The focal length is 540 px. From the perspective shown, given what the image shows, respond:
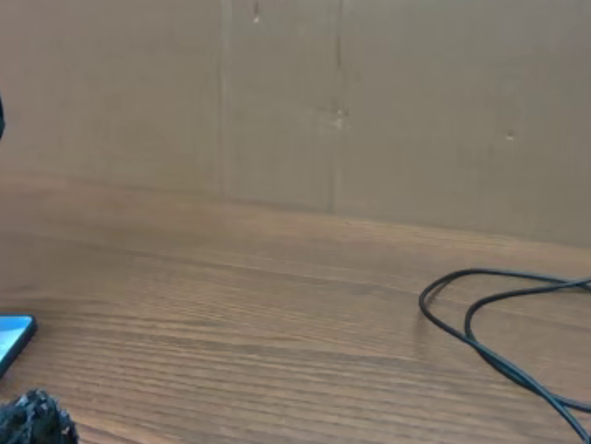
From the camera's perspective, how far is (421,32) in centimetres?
55.1

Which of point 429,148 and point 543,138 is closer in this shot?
point 543,138

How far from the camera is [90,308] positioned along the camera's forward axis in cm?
47.0

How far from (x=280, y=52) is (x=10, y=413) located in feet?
1.876

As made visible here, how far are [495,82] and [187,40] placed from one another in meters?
0.354

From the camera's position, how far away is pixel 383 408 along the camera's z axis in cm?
35.2

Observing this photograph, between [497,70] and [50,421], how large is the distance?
545 millimetres

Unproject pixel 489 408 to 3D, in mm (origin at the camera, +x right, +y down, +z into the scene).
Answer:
(129, 124, 348)

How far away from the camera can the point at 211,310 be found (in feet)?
1.521

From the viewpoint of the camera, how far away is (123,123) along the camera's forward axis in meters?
0.714

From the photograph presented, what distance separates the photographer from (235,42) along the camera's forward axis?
62.3 centimetres

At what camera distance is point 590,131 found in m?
0.527

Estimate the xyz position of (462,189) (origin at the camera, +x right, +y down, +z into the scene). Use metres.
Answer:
(0.188, -0.036, 0.592)

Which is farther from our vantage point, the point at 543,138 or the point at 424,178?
the point at 424,178

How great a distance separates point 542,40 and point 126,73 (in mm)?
485

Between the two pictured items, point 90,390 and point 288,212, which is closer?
point 90,390

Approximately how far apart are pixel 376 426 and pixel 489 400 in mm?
82

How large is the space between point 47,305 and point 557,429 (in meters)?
0.410

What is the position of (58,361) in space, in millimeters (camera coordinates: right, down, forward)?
(-173, 103, 405)

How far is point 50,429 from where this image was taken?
0.092m

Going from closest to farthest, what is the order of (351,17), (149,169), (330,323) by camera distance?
(330,323) < (351,17) < (149,169)

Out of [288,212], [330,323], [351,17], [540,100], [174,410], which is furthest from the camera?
[288,212]

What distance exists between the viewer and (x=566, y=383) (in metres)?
0.368
